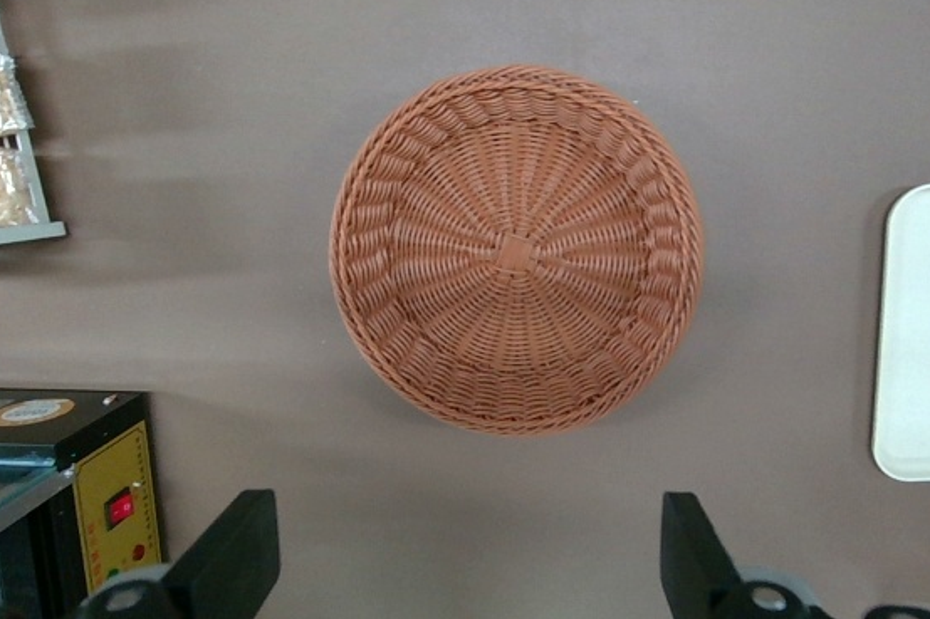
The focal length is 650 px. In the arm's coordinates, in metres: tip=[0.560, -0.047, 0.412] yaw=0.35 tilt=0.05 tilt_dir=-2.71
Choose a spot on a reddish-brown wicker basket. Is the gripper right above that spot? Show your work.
Reddish-brown wicker basket: at (516, 249)
Where the gripper would land: (530, 274)
Offset right in the picture ≈ -0.012 m
Offset up in the picture ≈ 0.022 m
Picture right, in the arm's axes = (cos(yaw), sin(yaw)) = (cos(0.35), sin(0.35)) = (0.939, 0.343)
Picture up, in the arm's axes = (-sin(yaw), cos(yaw)) = (-0.343, 0.939)
Move = offset right × picture right + offset up × picture up = -0.012 × (0.939, 0.343) + 0.022 × (-0.343, 0.939) = (-0.019, 0.017) m
New position = tip + move = (0.560, -0.047) + (-0.019, 0.017) = (0.541, -0.030) m
Distance to move = √((-0.019)² + 0.017²) = 0.025 m
Lined up (within 0.02 m)? 0.025 ≥ 0.02, so no
